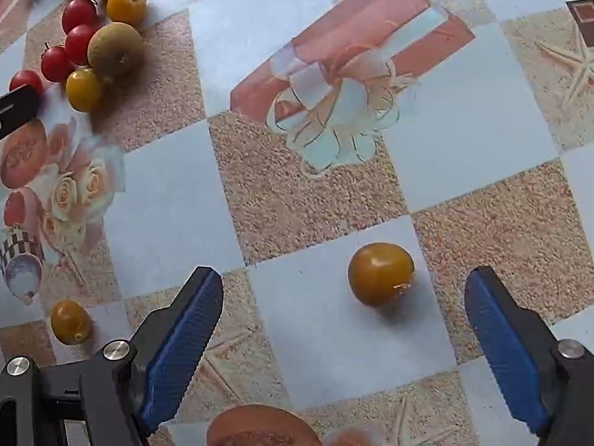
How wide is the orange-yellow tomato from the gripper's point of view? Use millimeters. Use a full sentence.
The width across the orange-yellow tomato works out to 23 mm.
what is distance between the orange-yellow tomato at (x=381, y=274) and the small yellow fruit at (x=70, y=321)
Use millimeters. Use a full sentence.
Between the orange-yellow tomato and the small yellow fruit, the distance is 142 mm.
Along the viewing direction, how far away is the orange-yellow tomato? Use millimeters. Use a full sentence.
From where the picture was taken, the orange-yellow tomato is about 118 mm away.
